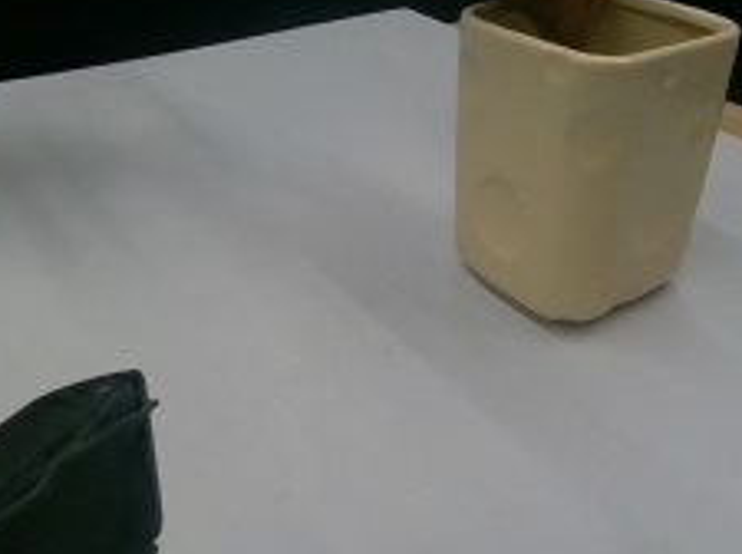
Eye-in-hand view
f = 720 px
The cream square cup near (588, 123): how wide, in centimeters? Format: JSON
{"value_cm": 9.6}
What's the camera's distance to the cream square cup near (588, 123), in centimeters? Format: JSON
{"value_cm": 23.5}
